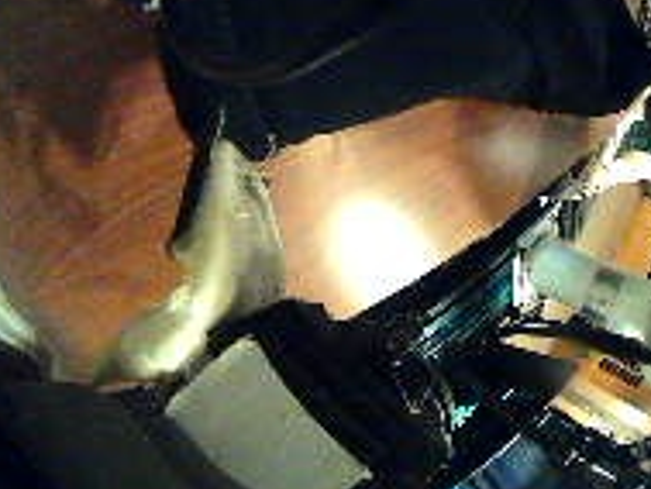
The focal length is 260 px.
Estimate the camera's range to point <535, 280>. I need it in mm. Leave out the unit.
Answer: 351
Judging by depth only, is point <315, 246> nearer to the viewer than point <170, 156>? (Y/N)
Answer: N
From the camera's point of view, is point <480, 225> or point <277, 198> farther away?
Answer: point <480, 225>
how far away is point <573, 139> from the camera in this shot
I need it in mm. Leave out the unit.
Answer: 212
Tell me if point <545, 160> is nearer to the camera than 400 mm. (Y/N)
Answer: Y
Report the point-to-point distance between point <480, 225> and point <545, 160>. I need it in mm. Leave out the unit.
Answer: 121
